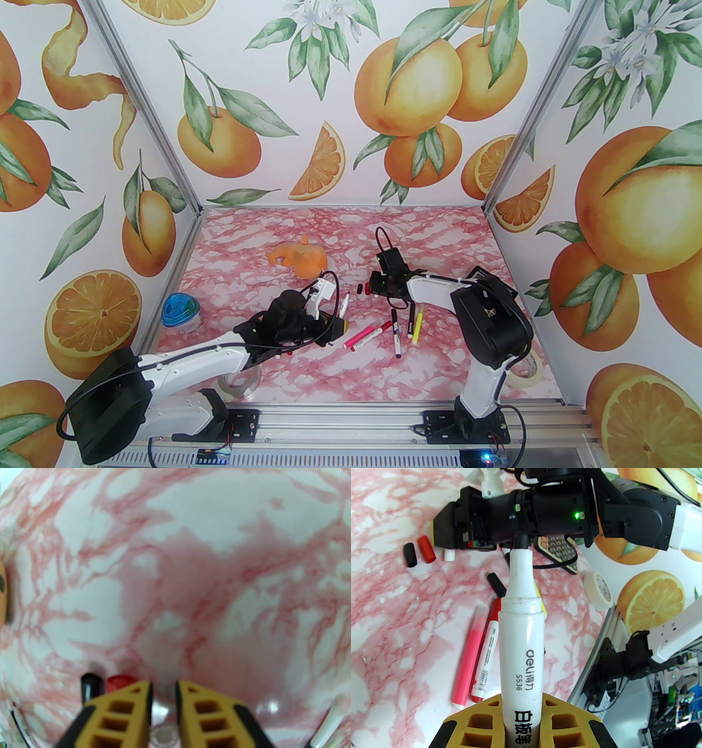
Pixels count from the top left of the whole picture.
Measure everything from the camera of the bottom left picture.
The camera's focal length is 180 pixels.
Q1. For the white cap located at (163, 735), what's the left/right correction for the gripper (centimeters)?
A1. My estimate is 0.3 cm to the left.

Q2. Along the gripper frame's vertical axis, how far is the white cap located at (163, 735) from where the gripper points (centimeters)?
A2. Just 2.3 cm down.

